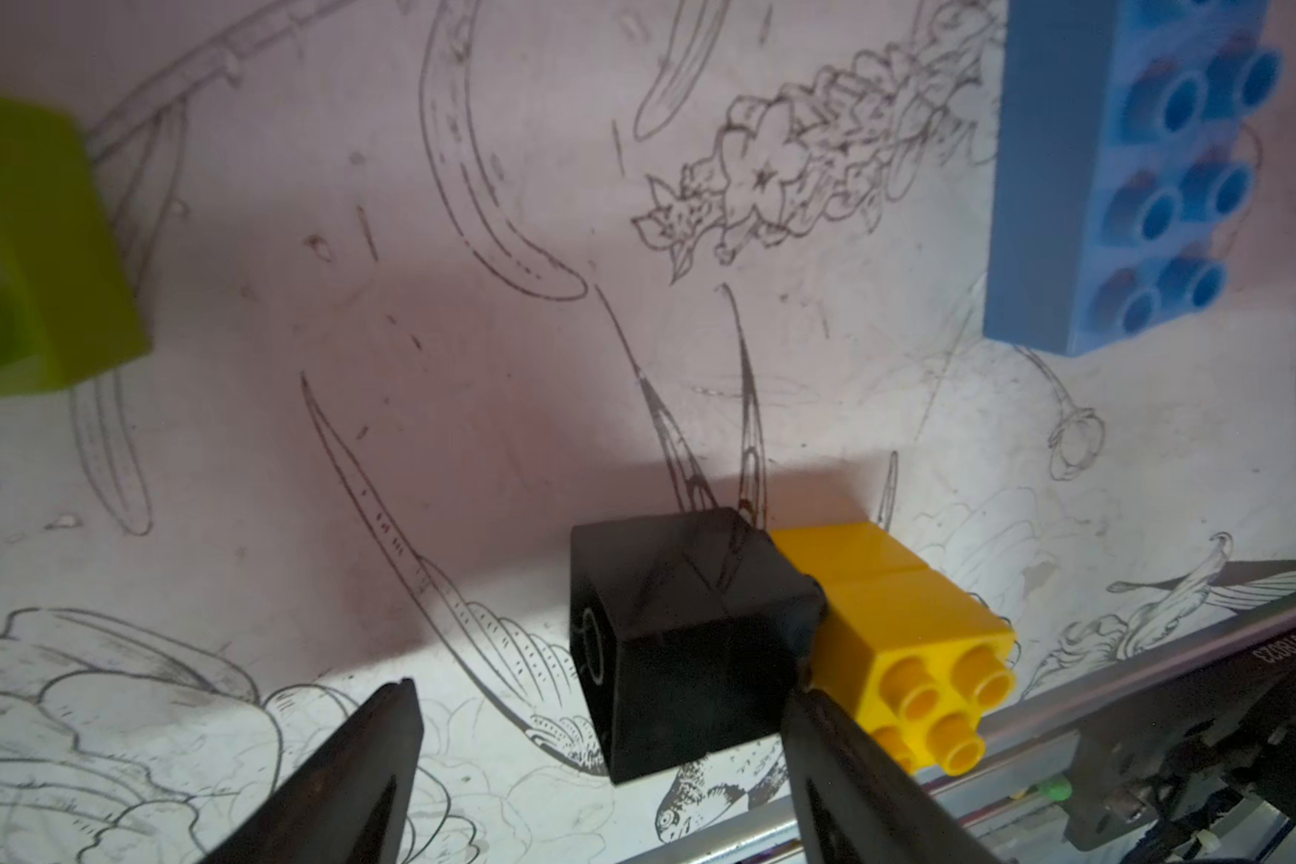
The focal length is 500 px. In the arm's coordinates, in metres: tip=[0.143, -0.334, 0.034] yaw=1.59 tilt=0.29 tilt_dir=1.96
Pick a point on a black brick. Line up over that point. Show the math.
Black brick: at (677, 644)
Spot straight below the gripper: (606, 716)
Offset right in the picture ≈ 0.009 m
Offset up in the picture ≈ 0.022 m
Picture right, in the arm's axes = (cos(yaw), sin(yaw)) = (cos(1.59), sin(1.59)) = (-0.019, 1.000)
Picture up, in the arm's axes = (-sin(yaw), cos(yaw)) = (-1.000, -0.019)
Move = offset right · picture right + offset up · picture up = 0.009 · (-0.019, 1.000) + 0.022 · (-1.000, -0.019) = (-0.022, 0.009) m
Target = tip + move = (0.143, -0.334) + (-0.022, 0.009) = (0.121, -0.325) m
Distance to move = √((-0.022)² + 0.009²) = 0.024 m
Lined up before the move (within 0.02 m)? 0.024 ≥ 0.02, so no
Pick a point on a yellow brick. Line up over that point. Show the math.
Yellow brick: at (908, 637)
Spot straight below the gripper: (606, 716)
Offset right in the picture ≈ 0.053 m
Offset up in the picture ≈ 0.016 m
Picture right, in the arm's axes = (cos(yaw), sin(yaw)) = (cos(1.59), sin(1.59)) = (-0.019, 1.000)
Picture up, in the arm's axes = (-sin(yaw), cos(yaw)) = (-1.000, -0.019)
Move = offset right · picture right + offset up · picture up = 0.053 · (-0.019, 1.000) + 0.016 · (-1.000, -0.019) = (-0.017, 0.053) m
Target = tip + move = (0.143, -0.334) + (-0.017, 0.053) = (0.126, -0.281) m
Distance to move = √((-0.017)² + 0.053²) = 0.056 m
Lined up before the move (within 0.02 m)? 0.056 ≥ 0.02, so no
